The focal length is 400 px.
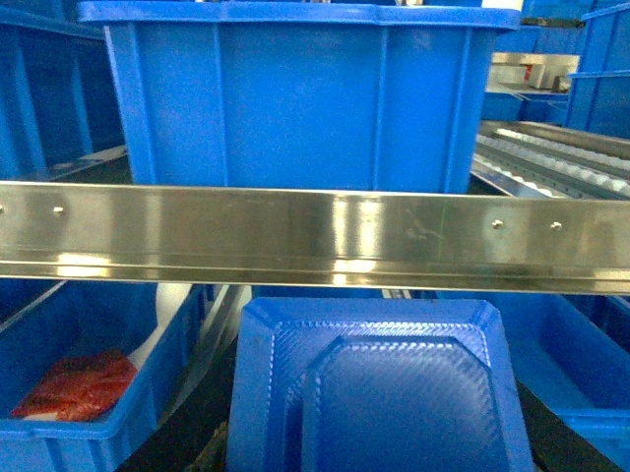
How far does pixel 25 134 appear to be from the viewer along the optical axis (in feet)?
1.310

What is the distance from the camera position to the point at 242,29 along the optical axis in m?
0.307

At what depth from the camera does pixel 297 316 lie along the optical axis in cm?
6.9

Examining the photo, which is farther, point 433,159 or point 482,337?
point 433,159

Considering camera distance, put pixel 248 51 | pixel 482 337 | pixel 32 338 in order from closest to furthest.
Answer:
1. pixel 482 337
2. pixel 248 51
3. pixel 32 338

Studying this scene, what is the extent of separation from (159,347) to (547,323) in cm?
92.4

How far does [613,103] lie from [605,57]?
135mm

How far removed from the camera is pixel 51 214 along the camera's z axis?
1.178ft

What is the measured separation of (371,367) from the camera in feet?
0.210

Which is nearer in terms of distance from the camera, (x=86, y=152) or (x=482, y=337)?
(x=482, y=337)

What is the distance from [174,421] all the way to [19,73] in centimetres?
46.0

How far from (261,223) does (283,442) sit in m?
0.308

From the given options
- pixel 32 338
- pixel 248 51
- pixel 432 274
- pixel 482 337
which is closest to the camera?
pixel 482 337

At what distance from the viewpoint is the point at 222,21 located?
0.298 m

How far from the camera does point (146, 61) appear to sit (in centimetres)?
32.0

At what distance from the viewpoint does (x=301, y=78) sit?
1.060ft

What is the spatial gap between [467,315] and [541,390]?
3.308 feet

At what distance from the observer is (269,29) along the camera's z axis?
30.8cm

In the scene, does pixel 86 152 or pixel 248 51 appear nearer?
pixel 248 51

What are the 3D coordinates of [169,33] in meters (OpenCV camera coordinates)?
(-0.120, -0.167, 0.311)

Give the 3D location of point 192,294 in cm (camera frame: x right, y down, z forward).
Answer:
(-31.1, 11.3, 95.1)

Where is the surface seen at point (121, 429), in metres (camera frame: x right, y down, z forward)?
(-0.306, 0.276, 0.606)
